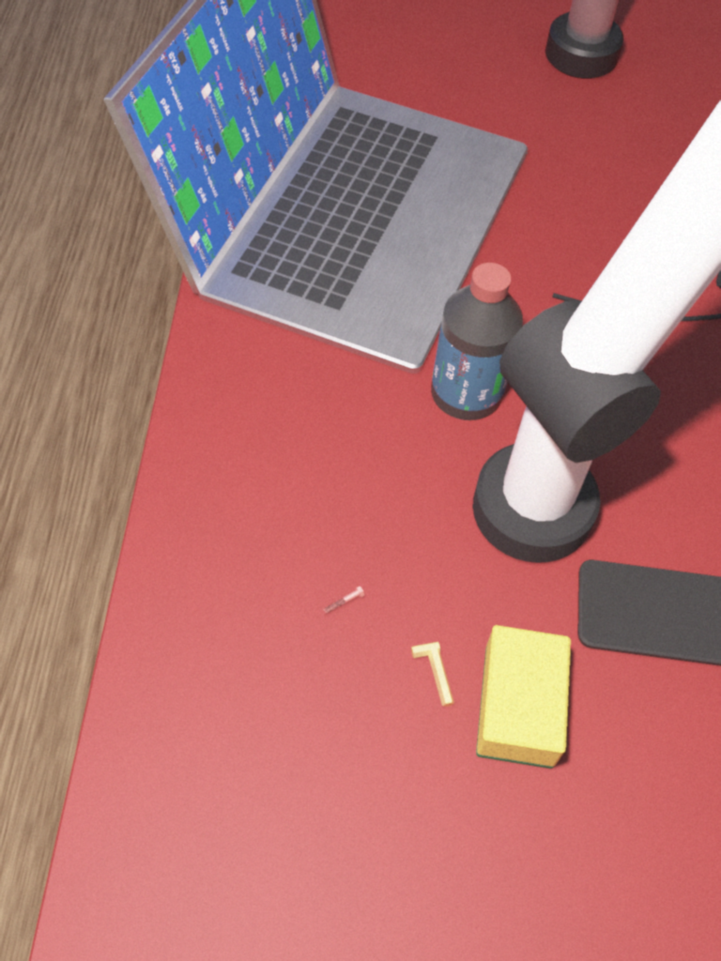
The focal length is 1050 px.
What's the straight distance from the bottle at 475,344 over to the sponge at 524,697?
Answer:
Straight line: 27.9 centimeters.
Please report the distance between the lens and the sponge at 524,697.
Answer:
About 74.6 centimeters.
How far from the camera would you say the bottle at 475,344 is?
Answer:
The camera is 83.9 centimeters from the bottle at 475,344.
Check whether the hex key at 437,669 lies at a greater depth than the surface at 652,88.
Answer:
No.
